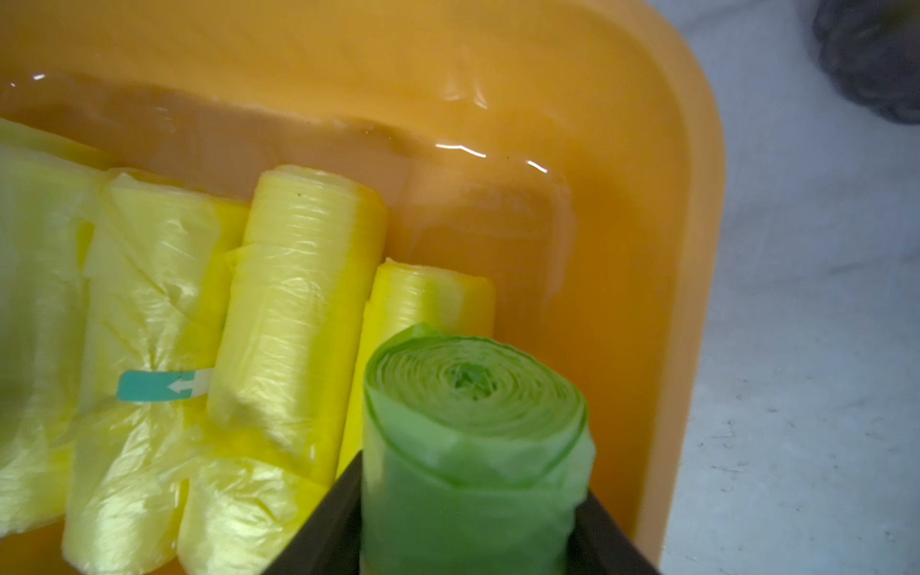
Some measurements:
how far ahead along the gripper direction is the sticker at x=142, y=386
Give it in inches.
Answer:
0.8
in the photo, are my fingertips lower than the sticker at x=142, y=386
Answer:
yes
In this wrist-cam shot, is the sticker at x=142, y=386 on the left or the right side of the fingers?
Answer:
left
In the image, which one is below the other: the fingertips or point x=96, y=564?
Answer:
point x=96, y=564
